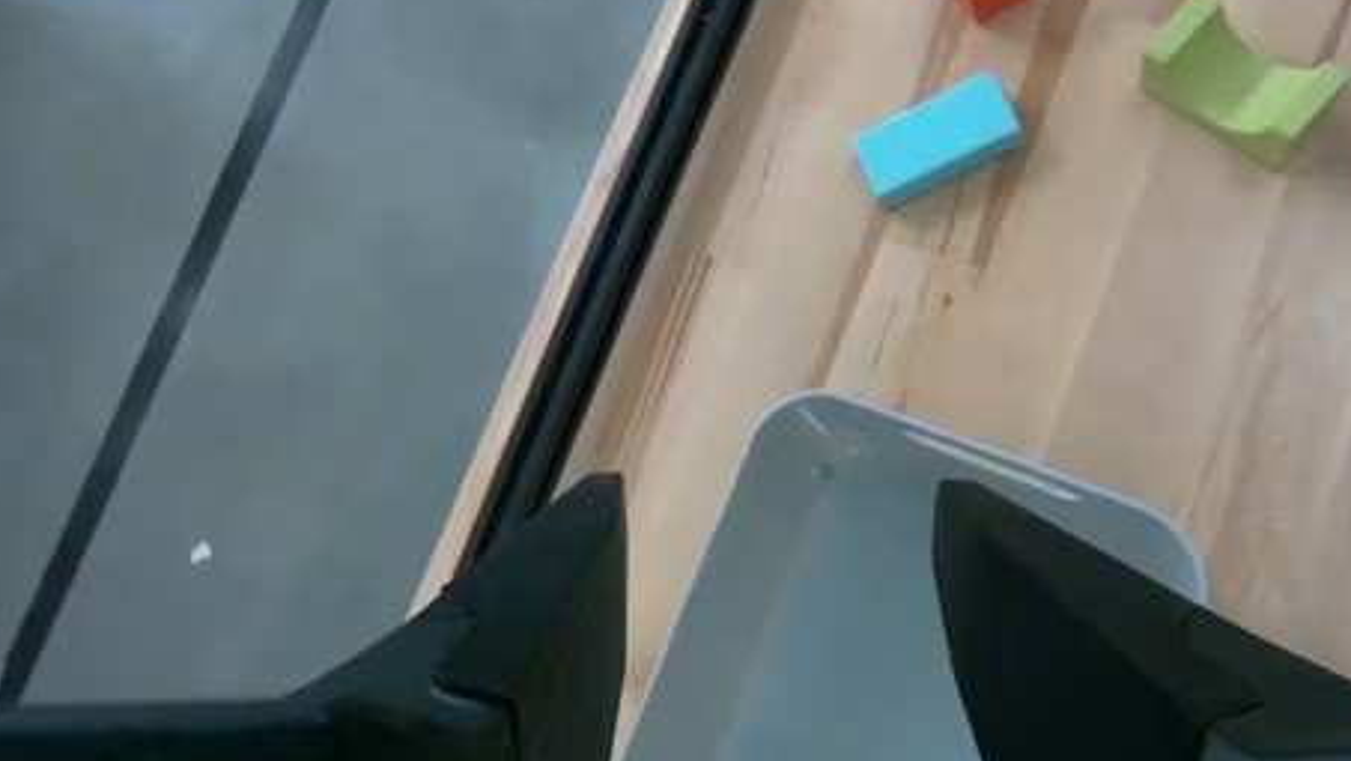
If you use the cyan block @ (949, 132) as a reference, is the lime green block @ (1257, 99) on the left or the right in the photo?
Answer: right
Does the cyan block @ (949, 132) span more than 7cm in width?
Answer: Nope
